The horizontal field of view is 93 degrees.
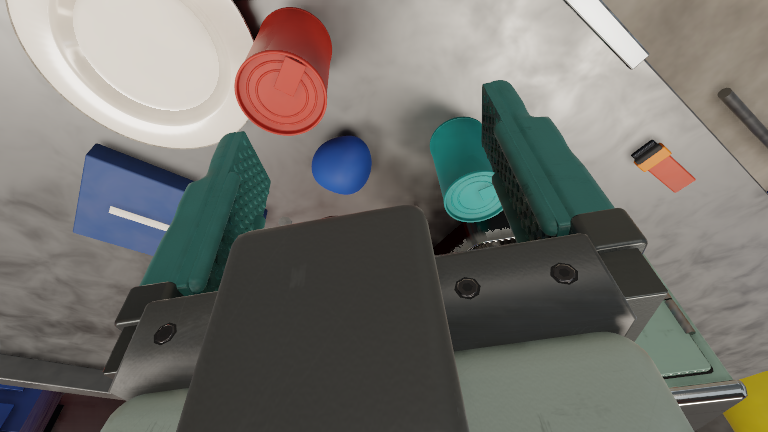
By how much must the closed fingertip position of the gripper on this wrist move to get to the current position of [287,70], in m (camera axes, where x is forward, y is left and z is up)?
(0.086, 0.056, 0.062)

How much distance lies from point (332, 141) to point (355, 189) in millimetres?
52

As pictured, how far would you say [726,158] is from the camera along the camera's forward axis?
1.422ft

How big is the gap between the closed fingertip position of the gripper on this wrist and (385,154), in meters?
0.248

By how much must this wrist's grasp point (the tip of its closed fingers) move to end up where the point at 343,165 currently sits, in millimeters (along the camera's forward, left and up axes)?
(190, 31, 14)

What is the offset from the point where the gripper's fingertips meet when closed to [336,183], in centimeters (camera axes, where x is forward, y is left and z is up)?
(19.7, 3.8, -0.2)

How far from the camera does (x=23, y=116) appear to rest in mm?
345

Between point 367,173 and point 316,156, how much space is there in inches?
2.07

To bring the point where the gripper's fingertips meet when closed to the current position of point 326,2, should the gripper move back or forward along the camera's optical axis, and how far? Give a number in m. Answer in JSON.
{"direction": "forward", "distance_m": 0.138}

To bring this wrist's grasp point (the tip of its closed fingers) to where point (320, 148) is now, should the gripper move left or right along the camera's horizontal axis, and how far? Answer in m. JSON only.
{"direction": "left", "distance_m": 0.055}

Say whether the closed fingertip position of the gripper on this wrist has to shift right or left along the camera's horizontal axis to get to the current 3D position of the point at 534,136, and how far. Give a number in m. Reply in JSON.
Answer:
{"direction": "right", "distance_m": 0.052}

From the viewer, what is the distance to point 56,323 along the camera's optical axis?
59.9cm

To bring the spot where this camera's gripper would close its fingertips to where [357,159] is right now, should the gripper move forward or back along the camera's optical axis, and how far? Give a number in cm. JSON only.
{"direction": "forward", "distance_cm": 19.3}

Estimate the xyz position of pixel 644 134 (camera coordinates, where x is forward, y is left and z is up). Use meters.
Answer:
(0.402, -0.284, 0.089)

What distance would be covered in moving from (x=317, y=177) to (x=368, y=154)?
5.5cm

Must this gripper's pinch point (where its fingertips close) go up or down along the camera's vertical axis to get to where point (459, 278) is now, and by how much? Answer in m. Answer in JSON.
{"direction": "down", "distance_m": 0.045}

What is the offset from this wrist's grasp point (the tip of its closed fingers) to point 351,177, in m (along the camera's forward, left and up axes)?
(0.194, 0.024, 0.003)

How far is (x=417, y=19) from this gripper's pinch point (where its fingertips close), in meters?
0.202

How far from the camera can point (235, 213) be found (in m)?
0.129

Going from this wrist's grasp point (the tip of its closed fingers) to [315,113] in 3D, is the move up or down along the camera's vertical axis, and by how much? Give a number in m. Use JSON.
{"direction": "up", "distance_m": 0.041}
